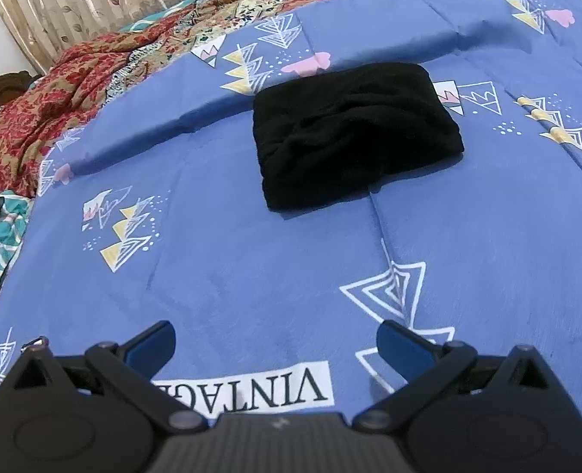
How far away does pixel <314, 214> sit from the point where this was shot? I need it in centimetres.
Roughly 32.0 cm.
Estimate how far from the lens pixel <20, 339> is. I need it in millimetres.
Roughly 346 mm.
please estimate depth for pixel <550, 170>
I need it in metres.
Roughly 0.248 m.
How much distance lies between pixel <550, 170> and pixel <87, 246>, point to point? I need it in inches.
Roughly 23.9 in.
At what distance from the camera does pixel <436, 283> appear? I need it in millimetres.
Roughly 230 mm.
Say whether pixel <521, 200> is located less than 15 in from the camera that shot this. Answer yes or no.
Yes.
